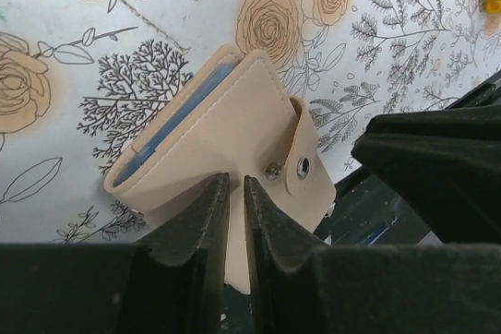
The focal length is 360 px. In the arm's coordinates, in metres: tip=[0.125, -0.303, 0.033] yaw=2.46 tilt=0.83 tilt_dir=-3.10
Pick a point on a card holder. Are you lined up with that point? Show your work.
Card holder: at (232, 122)
Going straight down, the gripper lands at: (232, 182)
Gap right in the image ≈ 0.001 m
Gap up in the image ≈ 0.026 m
Image right, in the arm's axes = (cos(yaw), sin(yaw)) = (cos(2.46), sin(2.46)) = (-0.777, 0.630)
Image up, in the arm's axes = (-sin(yaw), cos(yaw)) = (-0.630, -0.777)
Move = gap right · image right + gap up · image up = 0.001 · (-0.777, 0.630) + 0.026 · (-0.630, -0.777) = (-0.017, -0.020) m
New position = tip + move = (0.125, -0.303) + (-0.017, -0.020) = (0.108, -0.323) m
Distance to move = √((-0.017)² + (-0.020)²) = 0.026 m
Lined up (within 0.02 m)? 0.026 ≥ 0.02, so no
